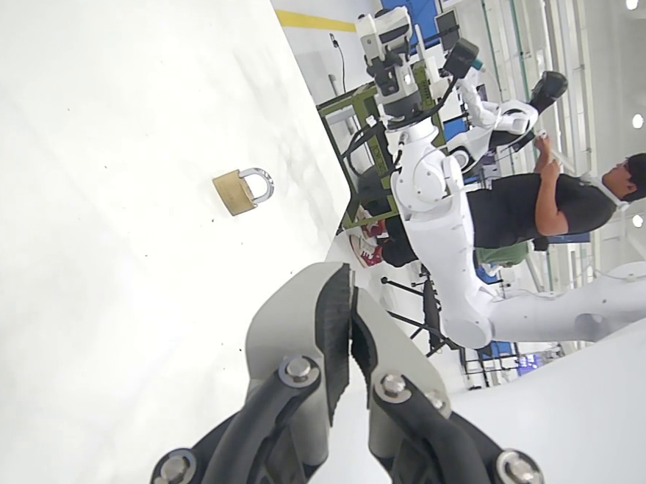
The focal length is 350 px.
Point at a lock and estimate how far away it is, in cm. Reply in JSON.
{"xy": [231, 185], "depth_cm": 37.5}
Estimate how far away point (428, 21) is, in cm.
472.6
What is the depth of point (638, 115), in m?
4.13
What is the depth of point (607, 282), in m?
0.52
